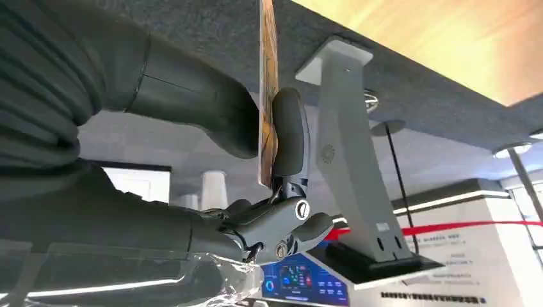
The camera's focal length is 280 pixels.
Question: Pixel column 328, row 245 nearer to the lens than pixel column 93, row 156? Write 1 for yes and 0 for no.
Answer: 1

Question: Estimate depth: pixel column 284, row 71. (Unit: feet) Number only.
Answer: 5.0

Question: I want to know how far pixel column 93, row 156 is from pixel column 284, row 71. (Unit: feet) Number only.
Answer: 5.7

